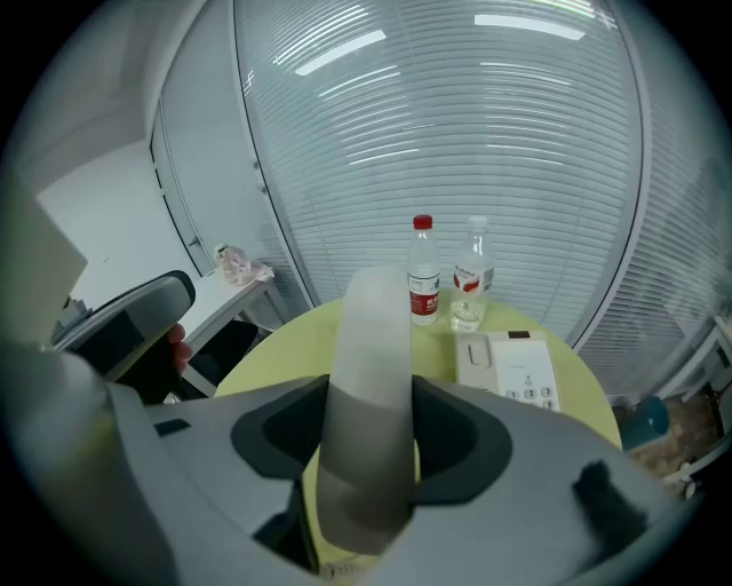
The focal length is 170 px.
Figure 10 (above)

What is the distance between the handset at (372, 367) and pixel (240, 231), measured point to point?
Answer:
Roughly 39.9 in.
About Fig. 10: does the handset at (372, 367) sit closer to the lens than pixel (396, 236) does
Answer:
yep
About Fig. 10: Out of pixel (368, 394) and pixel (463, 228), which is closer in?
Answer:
Pixel (368, 394) is in front.
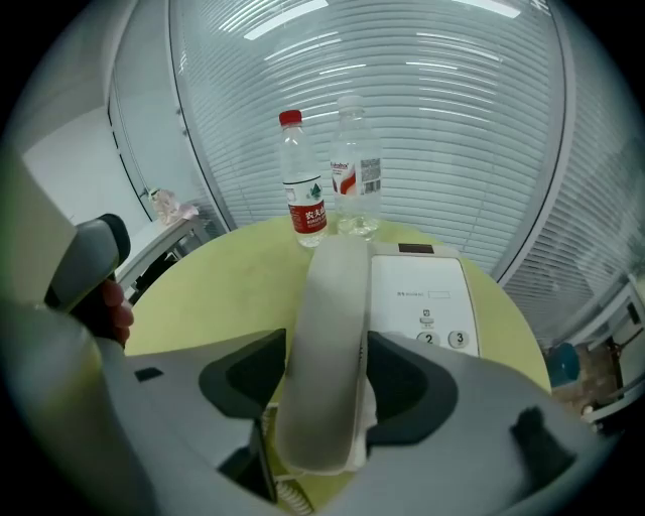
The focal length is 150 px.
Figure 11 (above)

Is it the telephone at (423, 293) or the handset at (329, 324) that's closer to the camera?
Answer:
Going with the handset.
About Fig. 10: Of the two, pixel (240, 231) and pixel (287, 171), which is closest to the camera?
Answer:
Pixel (287, 171) sits closer.
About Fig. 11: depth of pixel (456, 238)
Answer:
Maybe 13.7 in.
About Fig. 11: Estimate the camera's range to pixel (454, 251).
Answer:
Roughly 5.5 in from the viewpoint.
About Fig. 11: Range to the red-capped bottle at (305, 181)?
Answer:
Looks like 8.5 in.
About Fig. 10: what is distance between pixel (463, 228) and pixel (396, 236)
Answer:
Around 7.3 in, point to point.
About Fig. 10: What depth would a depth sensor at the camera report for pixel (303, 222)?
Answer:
Approximately 23.4 in.
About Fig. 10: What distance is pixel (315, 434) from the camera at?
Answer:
Close to 3.3 in.
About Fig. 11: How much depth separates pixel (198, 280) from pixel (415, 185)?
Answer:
1.6 in.
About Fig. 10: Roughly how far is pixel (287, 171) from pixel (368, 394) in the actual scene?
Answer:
Roughly 26.3 in in a straight line.
